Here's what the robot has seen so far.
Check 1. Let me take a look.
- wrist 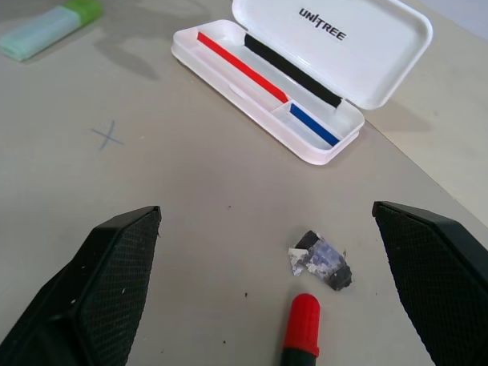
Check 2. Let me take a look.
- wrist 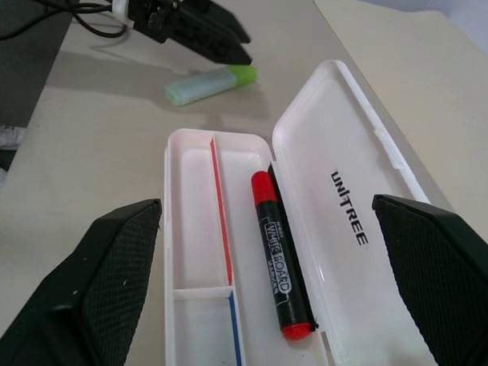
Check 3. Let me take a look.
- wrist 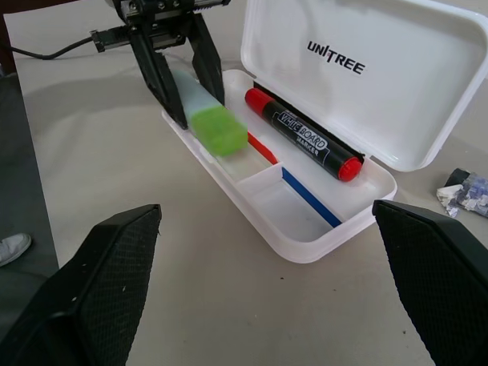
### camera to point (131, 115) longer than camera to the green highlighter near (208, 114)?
yes

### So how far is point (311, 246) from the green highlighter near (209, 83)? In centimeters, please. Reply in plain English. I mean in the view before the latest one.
roughly 20.6 centimeters

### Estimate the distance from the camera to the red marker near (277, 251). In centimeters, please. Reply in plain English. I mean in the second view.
21.0 centimeters, roughly.

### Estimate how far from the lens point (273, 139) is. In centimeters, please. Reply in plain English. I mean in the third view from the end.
Depth: 28.4 centimeters.

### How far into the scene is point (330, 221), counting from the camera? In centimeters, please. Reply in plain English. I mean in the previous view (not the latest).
Roughly 20.5 centimeters from the viewpoint.

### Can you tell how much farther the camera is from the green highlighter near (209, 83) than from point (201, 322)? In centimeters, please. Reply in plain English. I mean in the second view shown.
by 15.0 centimeters

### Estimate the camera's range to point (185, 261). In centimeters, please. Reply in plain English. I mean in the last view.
I'd estimate 18.0 centimeters.

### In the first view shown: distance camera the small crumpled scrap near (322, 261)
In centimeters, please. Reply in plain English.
The depth is 21.1 centimeters.

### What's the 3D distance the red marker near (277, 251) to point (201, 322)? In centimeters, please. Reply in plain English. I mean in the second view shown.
approx 6.5 centimeters

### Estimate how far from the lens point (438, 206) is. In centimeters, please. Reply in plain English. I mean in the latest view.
20.1 centimeters or so.

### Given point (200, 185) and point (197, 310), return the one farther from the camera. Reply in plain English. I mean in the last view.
Point (200, 185) is further.

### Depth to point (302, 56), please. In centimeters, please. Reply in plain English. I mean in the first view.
Somewhere near 32.4 centimeters.

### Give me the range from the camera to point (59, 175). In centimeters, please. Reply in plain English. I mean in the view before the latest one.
The depth is 22.7 centimeters.

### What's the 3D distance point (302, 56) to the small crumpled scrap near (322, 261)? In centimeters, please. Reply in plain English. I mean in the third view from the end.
They're about 21.5 centimeters apart.

